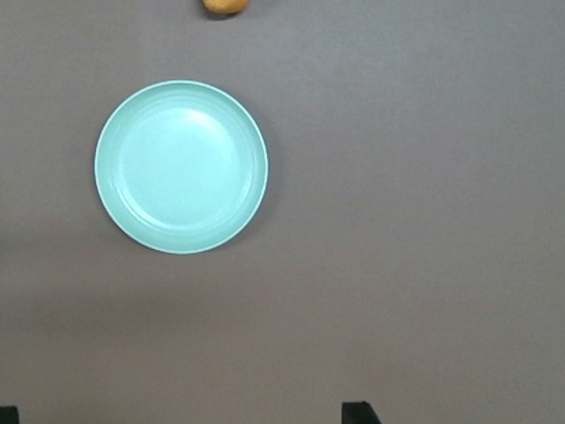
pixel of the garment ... not in frame
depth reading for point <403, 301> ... 27.3 in
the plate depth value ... 24.8 in
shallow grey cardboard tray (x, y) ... no shallow grey cardboard tray in this image
